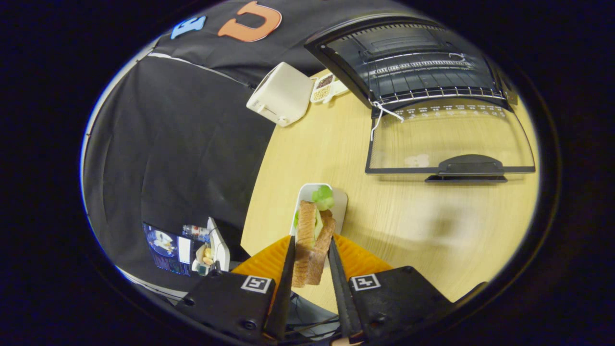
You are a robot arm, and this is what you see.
Q: What's the camera-distance offset of the spot at pixel (204, 159) beyond the spot at pixel (252, 221), in centimeters?
A: 24.8cm
Q: how much farther is the spot at pixel (350, 172) compared to the spot at pixel (320, 245)
Report lengths in centimeters.
A: 14.0cm
Q: i need the depth for the spot at pixel (390, 254)
Report lengths in centimeters.
A: 17.4cm
Q: The spot at pixel (211, 92) — depth, in centimeters?
A: 60.1cm
Q: How far does the camera sit from the spot at pixel (357, 199), in centimeters?
A: 23.8cm
